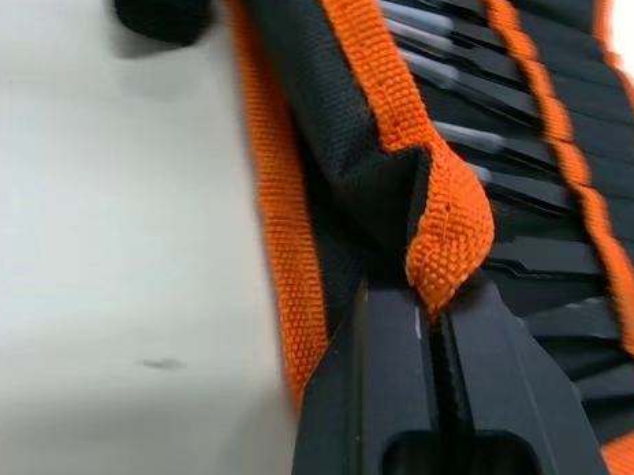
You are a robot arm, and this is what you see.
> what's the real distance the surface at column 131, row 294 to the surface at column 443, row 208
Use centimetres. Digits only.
5.6
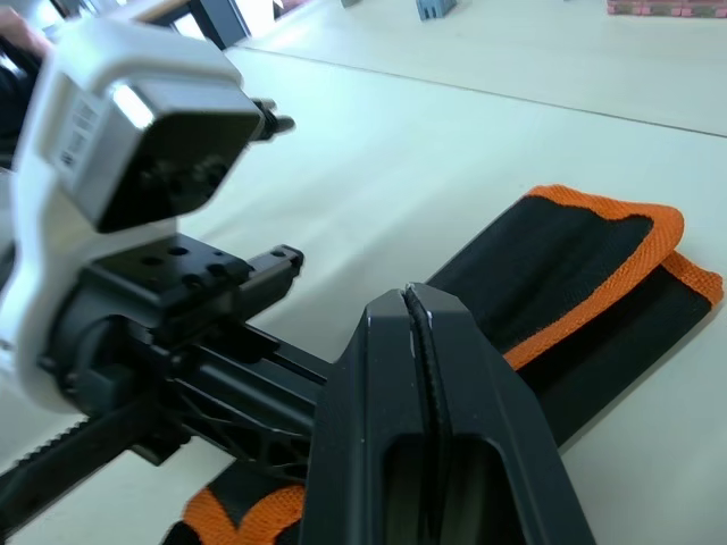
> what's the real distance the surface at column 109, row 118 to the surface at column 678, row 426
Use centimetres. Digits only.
15.8
